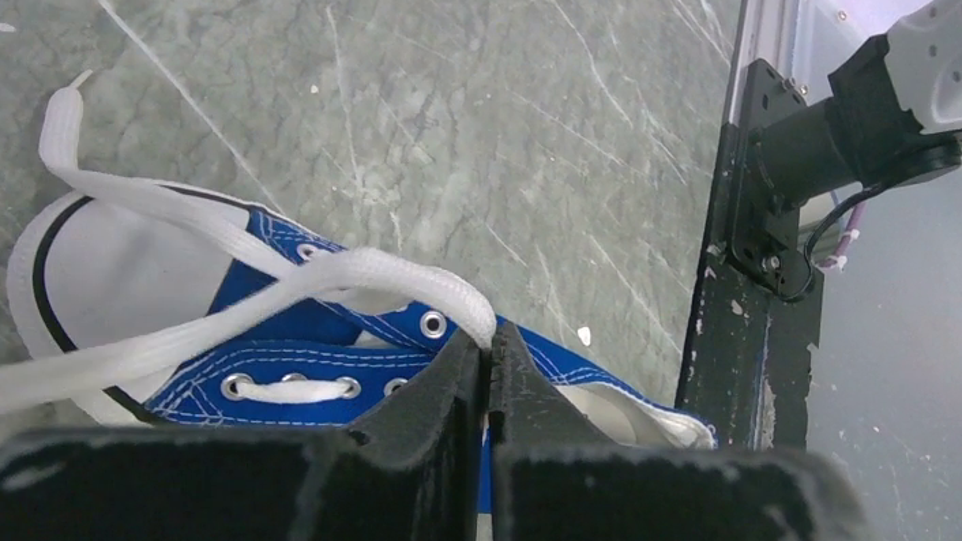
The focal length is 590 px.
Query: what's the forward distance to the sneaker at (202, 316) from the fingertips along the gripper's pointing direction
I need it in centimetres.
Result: 2.0
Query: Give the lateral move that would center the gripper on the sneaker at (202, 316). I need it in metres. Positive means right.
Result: -0.091
